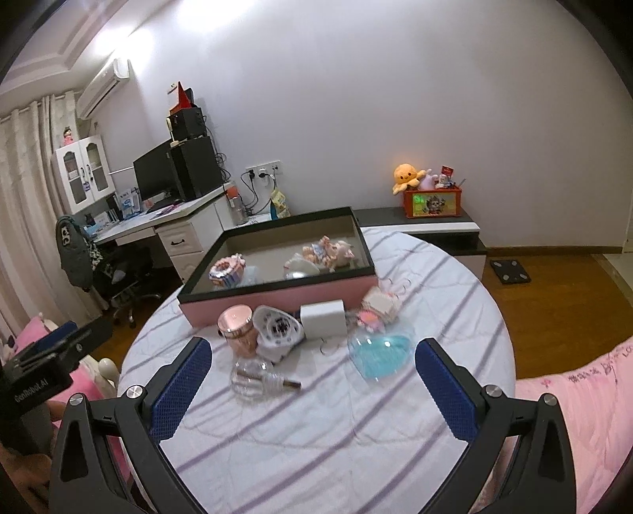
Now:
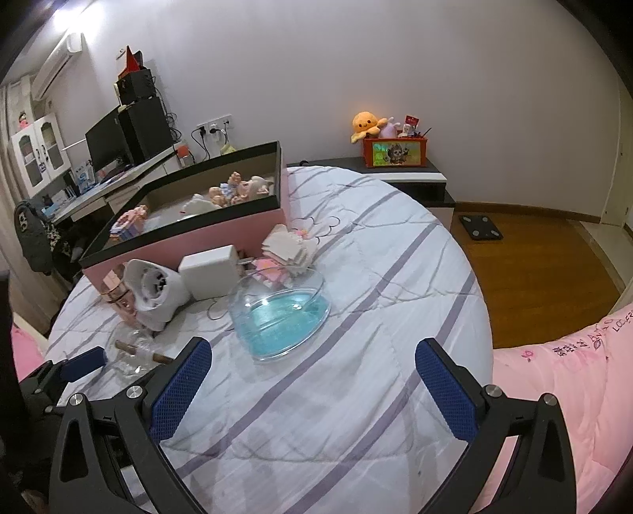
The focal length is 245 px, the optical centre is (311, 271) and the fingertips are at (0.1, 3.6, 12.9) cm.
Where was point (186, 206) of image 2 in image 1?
[289, 263]
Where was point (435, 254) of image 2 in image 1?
[478, 308]
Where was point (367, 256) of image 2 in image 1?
[433, 310]
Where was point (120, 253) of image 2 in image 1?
[226, 296]
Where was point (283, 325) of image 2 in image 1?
[383, 358]
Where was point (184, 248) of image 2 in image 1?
[294, 299]
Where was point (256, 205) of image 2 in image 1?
[357, 271]
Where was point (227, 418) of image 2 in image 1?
[351, 419]
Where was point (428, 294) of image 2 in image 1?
[474, 336]
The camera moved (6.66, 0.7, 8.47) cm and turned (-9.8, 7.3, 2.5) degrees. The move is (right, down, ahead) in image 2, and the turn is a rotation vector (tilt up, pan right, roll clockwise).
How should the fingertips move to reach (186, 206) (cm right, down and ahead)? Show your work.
Match in image 1: (289, 263)
Lens distortion: too large to triangulate
Depth by eye ≈ 24.3 cm
Right of the camera ≈ -14.2 cm
Down from the camera ≈ -7.3 cm
From the fingertips = (right, down, depth) − fingertips = (-14.2, -7.3, 24.3) − (0.1, 3.6, 12.9) = (-14.3, -10.9, 11.4) cm
Between the fingers? no
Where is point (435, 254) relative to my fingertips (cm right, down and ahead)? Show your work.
Match in image 1: (478, 308)
Lens distortion: too large to triangulate
Depth by eye ≈ 19.5 cm
Right of the camera ≈ 10.9 cm
Down from the camera ≈ -1.5 cm
From the fingertips = (right, down, depth) − fingertips = (10.9, -1.5, 19.5) − (0.1, 3.6, 12.9) = (10.8, -5.1, 6.6) cm
Between the fingers? no
